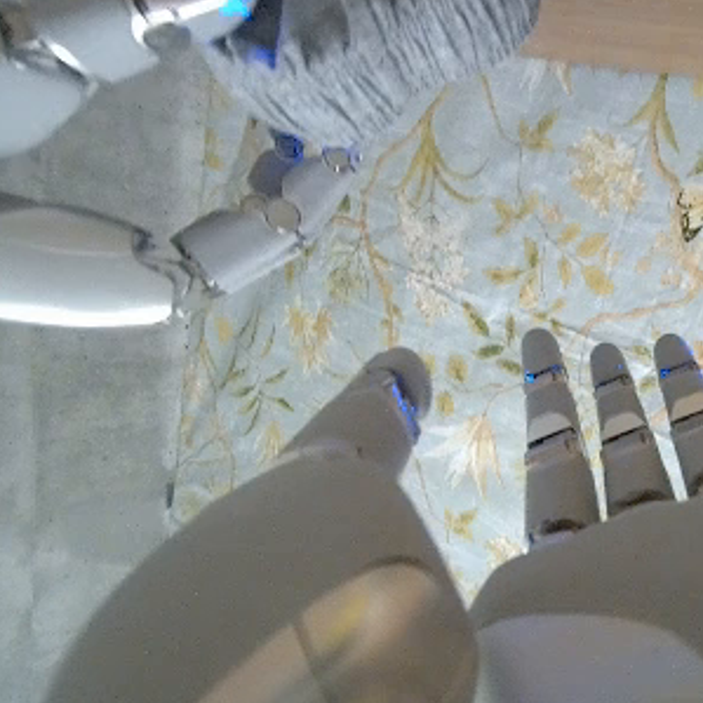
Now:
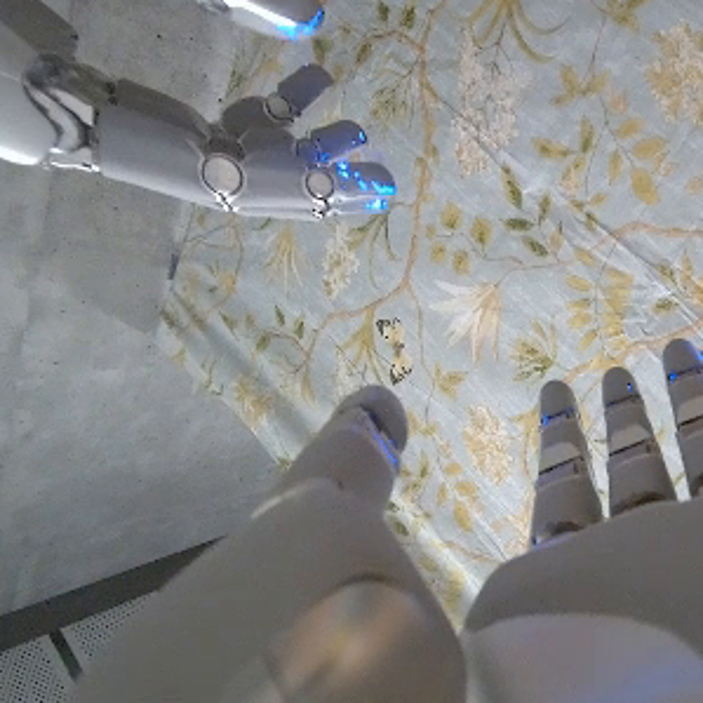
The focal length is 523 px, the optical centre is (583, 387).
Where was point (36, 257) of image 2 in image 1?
[33, 532]
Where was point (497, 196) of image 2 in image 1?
[463, 331]
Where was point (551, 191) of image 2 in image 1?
[512, 311]
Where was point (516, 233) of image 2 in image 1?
[490, 360]
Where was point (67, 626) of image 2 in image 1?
out of view
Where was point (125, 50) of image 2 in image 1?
hidden
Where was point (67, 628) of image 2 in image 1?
out of view
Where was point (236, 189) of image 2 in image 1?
moved
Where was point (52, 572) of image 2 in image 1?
out of view
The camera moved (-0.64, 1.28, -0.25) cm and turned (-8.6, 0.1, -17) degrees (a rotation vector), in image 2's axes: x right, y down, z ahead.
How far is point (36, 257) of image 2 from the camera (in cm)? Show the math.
In image 1: (33, 532)
Lens distortion: small, but non-square pixels can throw off triangulation
Depth by eye ≈ 80.3 cm
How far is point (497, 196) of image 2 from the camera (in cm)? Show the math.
In image 1: (463, 331)
Lens distortion: small, but non-square pixels can throw off triangulation
Depth by eye ≈ 61.2 cm
